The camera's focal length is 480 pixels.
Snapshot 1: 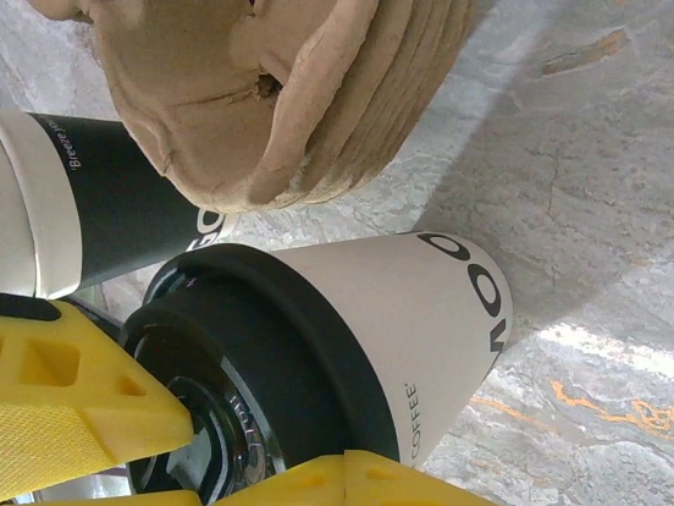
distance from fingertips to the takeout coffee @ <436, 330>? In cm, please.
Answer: 4.8 cm.
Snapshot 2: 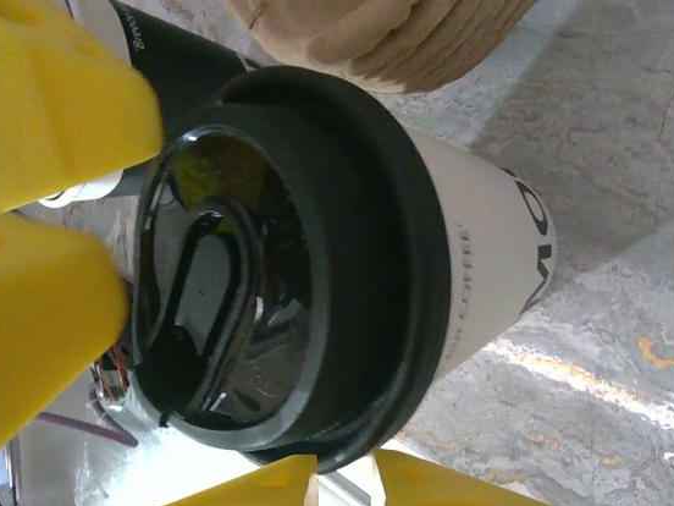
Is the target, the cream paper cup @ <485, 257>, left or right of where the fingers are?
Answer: Right.
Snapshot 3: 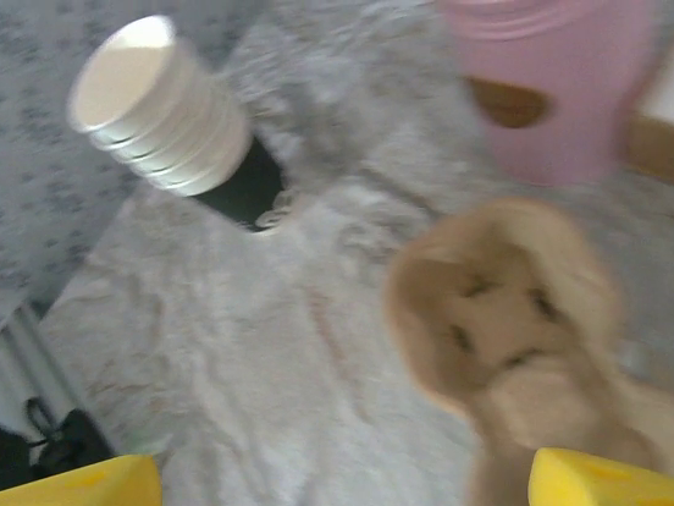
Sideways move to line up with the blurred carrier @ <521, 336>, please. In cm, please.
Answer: 10.1 cm right.
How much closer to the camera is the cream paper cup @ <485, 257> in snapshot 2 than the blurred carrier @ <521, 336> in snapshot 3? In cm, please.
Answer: 16.7 cm.
